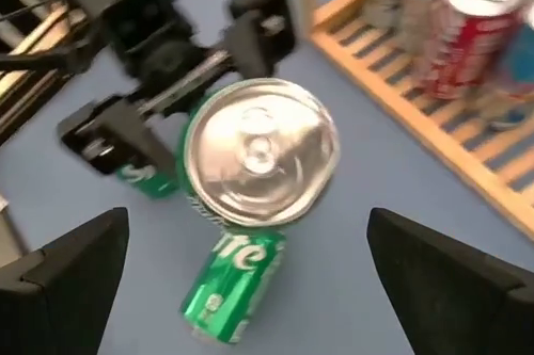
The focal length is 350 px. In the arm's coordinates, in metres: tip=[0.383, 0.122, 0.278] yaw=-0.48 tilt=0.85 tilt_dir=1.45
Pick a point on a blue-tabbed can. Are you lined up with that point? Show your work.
Blue-tabbed can: pixel (522, 82)
Going straight down, the gripper lands at: (332, 289)
Error right in the image ≈ 0.177 m
Error up in the image ≈ 0.152 m
Image right, in the arm's axes = (cos(yaw), sin(yaw)) = (cos(-0.48), sin(-0.48)) = (0.887, -0.462)
Image up, in the arm's axes = (-sin(yaw), cos(yaw)) = (0.462, 0.887)
Move = error right × image right + error up × image up = 0.177 × (0.887, -0.462) + 0.152 × (0.462, 0.887) = (0.227, 0.053) m
Target = tip + move = (0.383, 0.122) + (0.227, 0.053) = (0.610, 0.175) m
Length of the move = √(0.227² + 0.053²) = 0.233 m
Lined up (within 0.02 m)? 0.233 ≥ 0.02, so no
